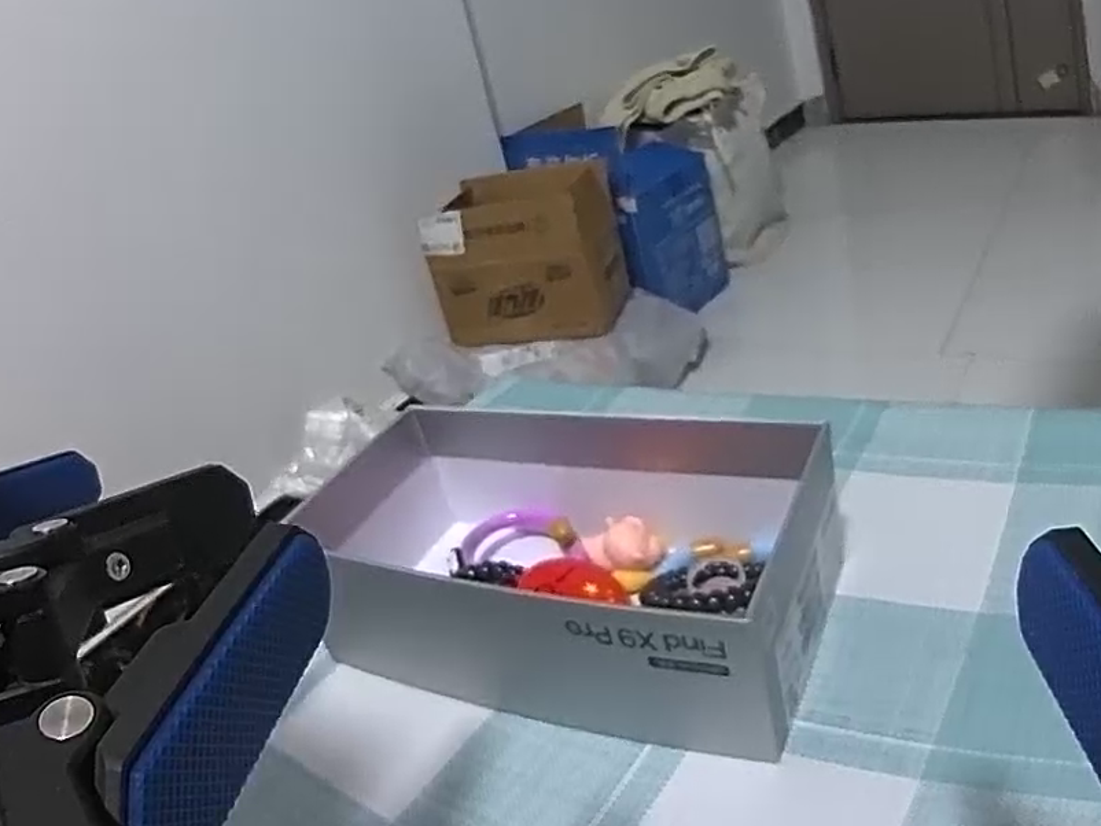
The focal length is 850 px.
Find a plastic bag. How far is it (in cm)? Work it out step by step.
Location: (658, 342)
Opposite edges: (387, 362), (705, 335)
Span in pixels = √((705 - 387)² + (362 - 335)²) = 319 px
True span ≈ 50.0 cm
Depth = focal length · true span / span in pixels = 850 · 50.0 / 319 = 133.2 cm
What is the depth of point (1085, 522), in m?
0.281
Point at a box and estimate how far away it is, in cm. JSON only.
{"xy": [621, 670], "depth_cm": 22.2}
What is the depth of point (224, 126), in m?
0.993
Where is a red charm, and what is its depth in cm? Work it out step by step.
Location: (559, 571)
Opposite edges: (524, 571), (621, 584)
Span in pixels = √((621 - 524)² + (584 - 571)²) = 98 px
True span ≈ 3.5 cm
Depth = focal length · true span / span in pixels = 850 · 3.5 / 98 = 30.4 cm
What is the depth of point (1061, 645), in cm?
9.0
